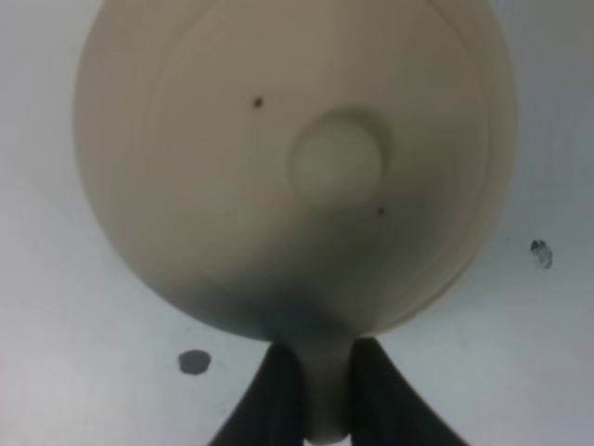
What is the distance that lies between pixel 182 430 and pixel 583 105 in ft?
0.50

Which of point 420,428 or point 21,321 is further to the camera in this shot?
point 21,321

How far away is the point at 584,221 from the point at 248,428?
134 millimetres

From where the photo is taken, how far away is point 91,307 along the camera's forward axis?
159 millimetres

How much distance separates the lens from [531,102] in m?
0.17

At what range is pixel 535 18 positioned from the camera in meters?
0.16

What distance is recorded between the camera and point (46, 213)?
0.509 ft

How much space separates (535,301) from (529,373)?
23mm

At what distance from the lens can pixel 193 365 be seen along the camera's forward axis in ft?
0.54

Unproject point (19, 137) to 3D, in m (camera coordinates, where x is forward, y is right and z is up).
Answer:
(0.153, -0.074, 0.024)

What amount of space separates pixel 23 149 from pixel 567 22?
159mm

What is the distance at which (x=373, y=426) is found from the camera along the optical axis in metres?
0.09

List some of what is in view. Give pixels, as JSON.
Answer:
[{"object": "brown teapot", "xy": [297, 159]}]

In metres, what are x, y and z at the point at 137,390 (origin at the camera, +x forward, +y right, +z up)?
(0.163, -0.045, -0.047)

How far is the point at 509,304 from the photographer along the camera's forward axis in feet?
0.56

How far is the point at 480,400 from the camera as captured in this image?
0.17 meters

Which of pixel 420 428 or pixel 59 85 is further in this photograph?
pixel 59 85
